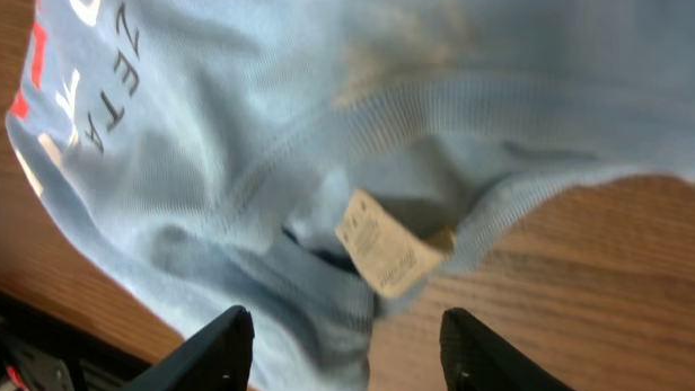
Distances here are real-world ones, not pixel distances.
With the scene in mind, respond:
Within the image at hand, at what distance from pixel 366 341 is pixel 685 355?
12.8 cm

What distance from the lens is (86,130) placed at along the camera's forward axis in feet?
0.471

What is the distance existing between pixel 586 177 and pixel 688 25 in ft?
0.166

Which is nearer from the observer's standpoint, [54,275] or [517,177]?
[517,177]

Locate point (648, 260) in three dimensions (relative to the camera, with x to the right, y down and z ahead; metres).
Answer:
(0.113, 0.025, 0.137)

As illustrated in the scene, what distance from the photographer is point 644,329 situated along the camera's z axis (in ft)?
0.484

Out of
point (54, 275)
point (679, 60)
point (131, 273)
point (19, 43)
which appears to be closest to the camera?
point (679, 60)

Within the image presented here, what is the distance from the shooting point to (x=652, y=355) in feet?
0.494

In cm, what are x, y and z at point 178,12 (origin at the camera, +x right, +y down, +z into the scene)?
(-5.5, -6.0, 11.8)

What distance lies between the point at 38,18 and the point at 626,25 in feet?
0.704

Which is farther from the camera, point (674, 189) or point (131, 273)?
point (131, 273)

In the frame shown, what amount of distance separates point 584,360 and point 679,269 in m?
0.056

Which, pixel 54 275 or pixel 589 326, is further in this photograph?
pixel 54 275

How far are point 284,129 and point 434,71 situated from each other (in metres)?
0.050

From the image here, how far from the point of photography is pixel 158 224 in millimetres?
129

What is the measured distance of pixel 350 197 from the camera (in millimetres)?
122

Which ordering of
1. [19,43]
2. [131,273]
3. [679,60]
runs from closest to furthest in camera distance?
[679,60] < [131,273] < [19,43]

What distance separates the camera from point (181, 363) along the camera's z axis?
63 mm

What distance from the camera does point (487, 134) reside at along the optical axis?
0.116 m

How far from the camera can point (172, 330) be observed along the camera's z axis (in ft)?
0.870

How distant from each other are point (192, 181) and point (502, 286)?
0.442ft

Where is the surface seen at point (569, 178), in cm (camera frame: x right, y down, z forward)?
(7.5, -0.6, 12.3)

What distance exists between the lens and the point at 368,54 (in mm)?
111
